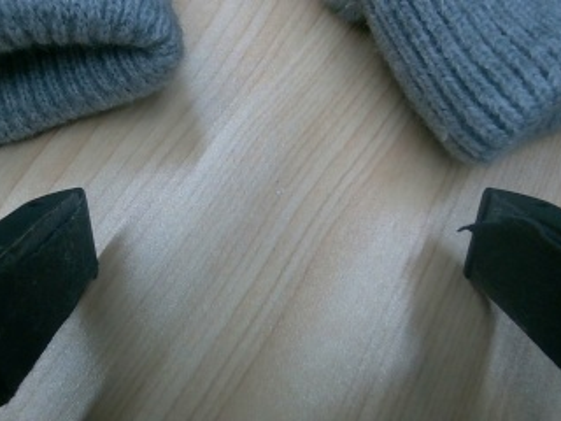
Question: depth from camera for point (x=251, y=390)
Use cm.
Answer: Around 8.4 centimetres.

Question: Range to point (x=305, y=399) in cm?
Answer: Roughly 8.4 centimetres.

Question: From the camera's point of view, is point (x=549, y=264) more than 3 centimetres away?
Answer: Yes

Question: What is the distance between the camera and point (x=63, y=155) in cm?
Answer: Depth: 10.3 centimetres.

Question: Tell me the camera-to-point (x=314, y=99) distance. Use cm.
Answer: I'd estimate 11.6 centimetres.

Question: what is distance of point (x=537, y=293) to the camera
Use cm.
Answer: Looks like 7.1 centimetres.

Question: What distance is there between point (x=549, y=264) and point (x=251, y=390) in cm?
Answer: They're about 6.3 centimetres apart.

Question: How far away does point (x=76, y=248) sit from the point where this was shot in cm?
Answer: Estimated at 7.4 centimetres.

